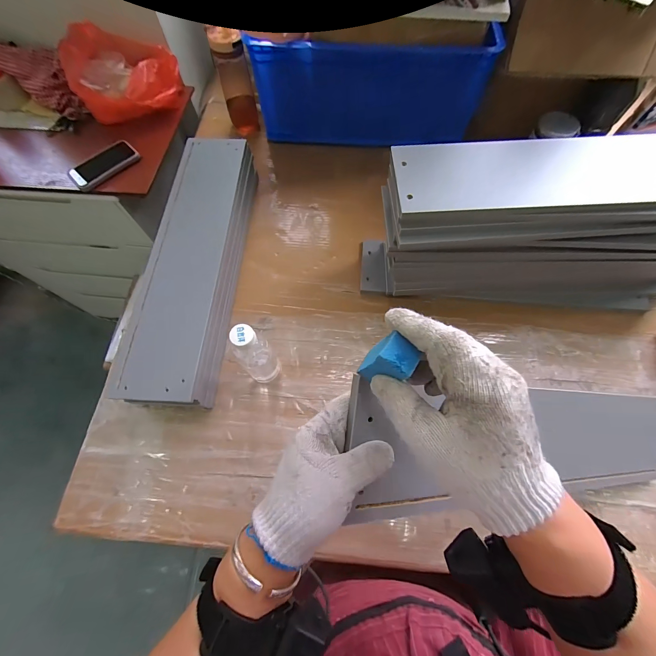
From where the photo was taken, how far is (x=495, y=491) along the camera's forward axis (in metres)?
0.168

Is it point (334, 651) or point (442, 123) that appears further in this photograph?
point (442, 123)

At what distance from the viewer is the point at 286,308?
61.1 cm

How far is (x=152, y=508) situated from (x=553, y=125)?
1.078 m

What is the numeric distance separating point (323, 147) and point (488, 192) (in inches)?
17.70

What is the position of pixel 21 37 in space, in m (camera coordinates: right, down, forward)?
(-0.834, -0.790, 0.809)

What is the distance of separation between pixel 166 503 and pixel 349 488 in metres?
0.410

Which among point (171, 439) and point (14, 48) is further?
point (14, 48)

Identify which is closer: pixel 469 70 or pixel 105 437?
pixel 105 437

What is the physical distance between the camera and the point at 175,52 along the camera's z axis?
77.8cm

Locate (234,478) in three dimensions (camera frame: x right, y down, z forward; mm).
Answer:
(-156, 253, 500)

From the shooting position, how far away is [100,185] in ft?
2.270

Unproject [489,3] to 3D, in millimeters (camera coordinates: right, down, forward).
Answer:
(295, -592, 544)

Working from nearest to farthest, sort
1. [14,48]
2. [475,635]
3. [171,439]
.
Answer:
[475,635] → [171,439] → [14,48]

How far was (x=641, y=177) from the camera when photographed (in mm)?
540

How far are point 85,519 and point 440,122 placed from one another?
1.079 meters

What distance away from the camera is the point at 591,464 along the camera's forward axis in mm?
552

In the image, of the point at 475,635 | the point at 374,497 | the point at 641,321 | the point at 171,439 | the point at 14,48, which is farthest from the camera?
the point at 14,48

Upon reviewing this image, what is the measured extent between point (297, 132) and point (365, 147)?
0.184 m

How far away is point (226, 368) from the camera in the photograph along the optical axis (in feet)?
1.856

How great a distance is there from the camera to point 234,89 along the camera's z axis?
74.1 centimetres

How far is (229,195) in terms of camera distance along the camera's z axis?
0.605 m

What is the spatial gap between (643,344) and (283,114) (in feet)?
3.031
